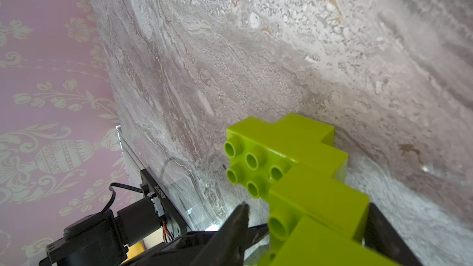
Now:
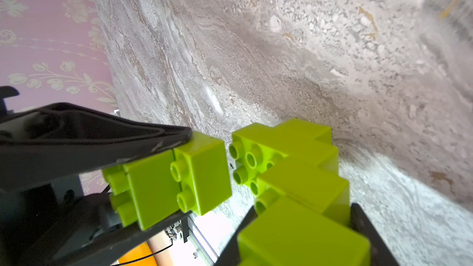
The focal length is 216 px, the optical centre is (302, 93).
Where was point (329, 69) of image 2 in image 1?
[303, 57]
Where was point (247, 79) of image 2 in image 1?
[233, 77]
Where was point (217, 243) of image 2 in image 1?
hidden
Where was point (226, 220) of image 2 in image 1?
hidden
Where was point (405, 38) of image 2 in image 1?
[365, 18]
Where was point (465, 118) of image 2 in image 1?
[424, 87]
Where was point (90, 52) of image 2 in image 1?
[92, 70]
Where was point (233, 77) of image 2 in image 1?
[221, 77]
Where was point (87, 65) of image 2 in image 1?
[89, 83]
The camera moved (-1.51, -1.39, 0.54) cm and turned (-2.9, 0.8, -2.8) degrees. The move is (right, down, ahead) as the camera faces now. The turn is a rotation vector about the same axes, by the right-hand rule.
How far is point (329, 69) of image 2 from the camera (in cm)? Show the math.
In image 1: (303, 57)
Lens distortion: small
With the camera's turn undone = (303, 57) rotated by (2.9, -0.8, 2.8) degrees = (302, 46)
Disparity in x = 302 - 329 = -27 px
Pixels from centre = 302 - 302 = 0 px
Depth = (focal length · move right - pixels from centre · move ahead) / disparity = (216 · (-1.51) - 0 · 0.54) / (-27) = (-326.16 - 0) / (-27) = -326.16 / (-27) = 12.1 cm
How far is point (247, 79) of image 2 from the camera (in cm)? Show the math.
In image 1: (233, 77)
Lens distortion: small
With the camera's turn undone = (233, 77) rotated by (2.9, -0.8, 2.8) degrees = (230, 62)
Disparity in x = 230 - 247 = -17 px
Pixels from centre = 230 - 302 = -72 px
Depth = (focal length · move right - pixels from centre · move ahead) / disparity = (216 · (-1.51) - (-72) · 0.54) / (-17) = (-326.16 - (-38.88)) / (-17) = -287.28 / (-17) = 16.9 cm
